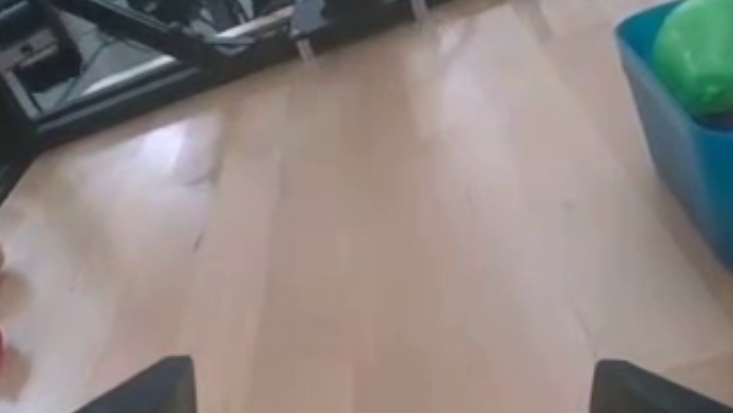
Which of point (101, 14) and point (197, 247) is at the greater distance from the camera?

point (101, 14)

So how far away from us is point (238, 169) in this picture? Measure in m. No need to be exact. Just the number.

0.53

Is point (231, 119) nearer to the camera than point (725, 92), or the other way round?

point (725, 92)

